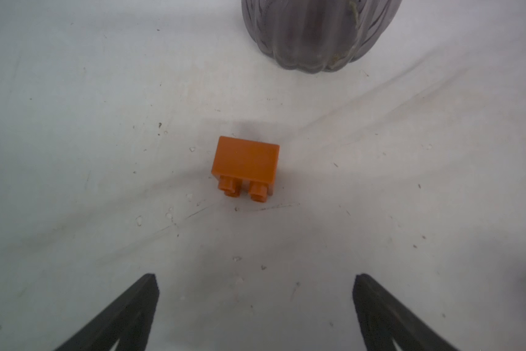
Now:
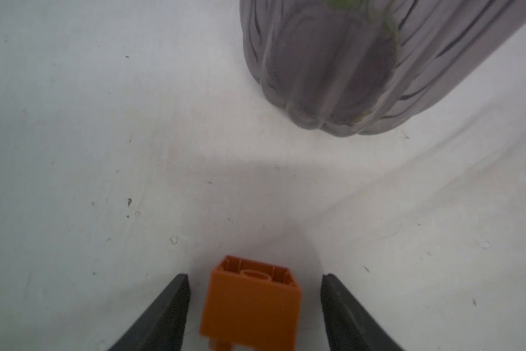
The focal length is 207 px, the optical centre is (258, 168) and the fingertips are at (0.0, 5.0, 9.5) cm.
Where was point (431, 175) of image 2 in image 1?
[386, 100]
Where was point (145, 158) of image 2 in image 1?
[171, 96]
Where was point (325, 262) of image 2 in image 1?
[304, 161]
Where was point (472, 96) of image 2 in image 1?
[418, 45]
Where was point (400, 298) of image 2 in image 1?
[361, 184]
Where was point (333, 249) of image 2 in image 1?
[310, 152]
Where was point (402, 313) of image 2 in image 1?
[362, 194]
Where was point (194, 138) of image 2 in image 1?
[206, 81]
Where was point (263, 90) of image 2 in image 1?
[258, 46]
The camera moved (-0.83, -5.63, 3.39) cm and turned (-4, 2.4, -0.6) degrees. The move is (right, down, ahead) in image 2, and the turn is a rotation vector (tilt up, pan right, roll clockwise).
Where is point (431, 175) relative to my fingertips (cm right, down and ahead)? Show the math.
Match in image 1: (386, 100)
Lens distortion: small
Without the rotation = (386, 100) rotated by (4, -2.4, 0.6) degrees = (378, 87)
Shift in y = 87 - 175 = -88 px
Pixels from centre = 87 - 168 = -81 px
Depth = (focal length * move down - pixels from centre * move ahead) / shift = (207 * (-5.63) - (-81) * 3.39) / (-88) = (-1165.41 - (-274.59)) / (-88) = -890.82 / (-88) = 10.1 cm
Right of the camera = (x - centre x) * depth / focal length = (431 - 258) * 10.1 / 207 = 8.4 cm
Down from the camera = (y - centre y) * depth / focal length = (175 - 168) * 10.1 / 207 = 0.3 cm
From the fingertips = (right, down, depth) - fingertips = (8.4, 0.3, 10.1) - (0.0, 5.0, 9.5) = (8.4, -4.7, 0.6) cm
Between the fingers? no
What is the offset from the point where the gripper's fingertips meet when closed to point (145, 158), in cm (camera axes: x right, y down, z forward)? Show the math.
Match in image 1: (171, 96)
Lens distortion: small
Without the rotation = (171, 96) rotated by (4, -2.4, 0.6) degrees = (159, 77)
Shift in y = 77 - 158 = -81 px
Pixels from centre = 77 - 168 = -91 px
Depth = (focal length * move down - pixels from centre * move ahead) / shift = (207 * (-5.63) - (-91) * 3.39) / (-81) = (-1165.41 - (-308.49)) / (-81) = -856.92 / (-81) = 10.6 cm
Right of the camera = (x - centre x) * depth / focal length = (145 - 258) * 10.6 / 207 = -5.8 cm
Down from the camera = (y - centre y) * depth / focal length = (158 - 168) * 10.6 / 207 = -0.5 cm
From the fingertips = (right, down, depth) - fingertips = (-5.8, -0.5, 10.6) - (0.0, 5.0, 9.5) = (-5.8, -5.5, 1.1) cm
Between the fingers? no
